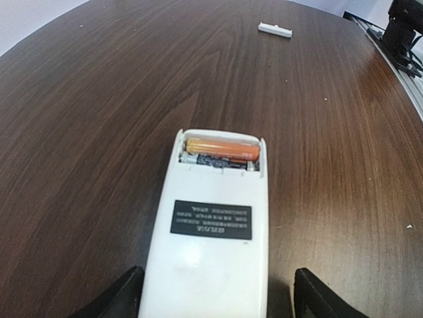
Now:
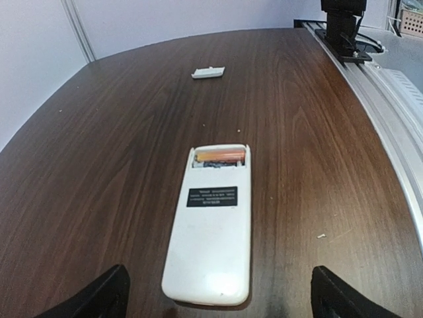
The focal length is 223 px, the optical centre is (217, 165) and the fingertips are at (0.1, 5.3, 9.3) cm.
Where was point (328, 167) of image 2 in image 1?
[406, 162]
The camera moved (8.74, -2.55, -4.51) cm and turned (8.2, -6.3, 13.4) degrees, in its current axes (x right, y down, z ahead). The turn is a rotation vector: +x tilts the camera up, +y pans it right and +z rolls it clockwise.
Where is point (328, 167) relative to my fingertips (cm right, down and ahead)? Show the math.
In image 1: (406, 162)
Lens distortion: too large to triangulate
Estimated depth ≈ 18.1 cm
Right of the camera ≈ 9.9 cm
Down from the camera ≈ 0.1 cm
Offset = (right, down, depth) - fingertips = (9.9, 0.1, 18.1) - (0.1, 5.3, 9.3) = (9.8, -5.2, 8.8) cm
Between the fingers? no
